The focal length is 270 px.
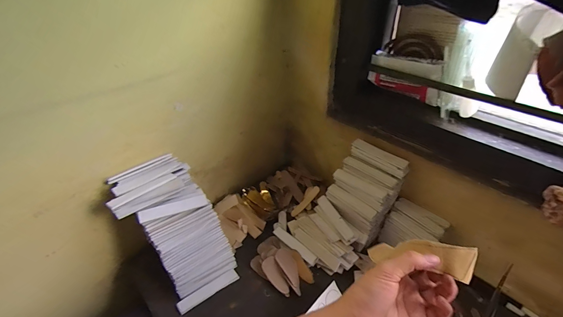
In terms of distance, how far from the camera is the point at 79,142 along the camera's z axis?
1.343ft

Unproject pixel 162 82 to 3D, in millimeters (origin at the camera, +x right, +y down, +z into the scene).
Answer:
(-190, -121, 432)

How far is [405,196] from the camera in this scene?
0.515m

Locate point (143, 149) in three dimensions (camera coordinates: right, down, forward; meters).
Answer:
(-0.249, -0.016, 0.487)

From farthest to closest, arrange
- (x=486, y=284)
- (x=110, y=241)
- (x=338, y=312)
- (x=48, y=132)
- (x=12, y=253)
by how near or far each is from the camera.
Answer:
1. (x=110, y=241)
2. (x=486, y=284)
3. (x=12, y=253)
4. (x=48, y=132)
5. (x=338, y=312)

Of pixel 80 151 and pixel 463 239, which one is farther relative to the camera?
pixel 463 239

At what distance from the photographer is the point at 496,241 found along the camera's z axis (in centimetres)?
43.5

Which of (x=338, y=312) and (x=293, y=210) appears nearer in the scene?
(x=338, y=312)

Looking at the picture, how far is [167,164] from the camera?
1.602ft

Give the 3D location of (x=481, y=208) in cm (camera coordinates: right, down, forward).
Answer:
(31.6, 7.8, 42.6)

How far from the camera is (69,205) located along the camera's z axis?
0.440 meters

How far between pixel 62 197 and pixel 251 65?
0.411 meters

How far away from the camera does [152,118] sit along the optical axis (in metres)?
0.464

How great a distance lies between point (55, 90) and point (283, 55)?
41.7cm

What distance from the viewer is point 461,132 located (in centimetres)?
43.0

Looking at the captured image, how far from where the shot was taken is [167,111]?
0.473 metres

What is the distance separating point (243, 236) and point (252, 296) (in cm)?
11.7

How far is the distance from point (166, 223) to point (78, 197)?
0.149 m

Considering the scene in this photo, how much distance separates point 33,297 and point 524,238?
2.632 ft

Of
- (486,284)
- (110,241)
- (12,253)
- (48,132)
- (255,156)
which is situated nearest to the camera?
(48,132)

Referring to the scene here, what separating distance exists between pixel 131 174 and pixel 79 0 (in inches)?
11.95

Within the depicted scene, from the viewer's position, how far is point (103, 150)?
43.7 centimetres

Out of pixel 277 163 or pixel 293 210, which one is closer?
pixel 293 210
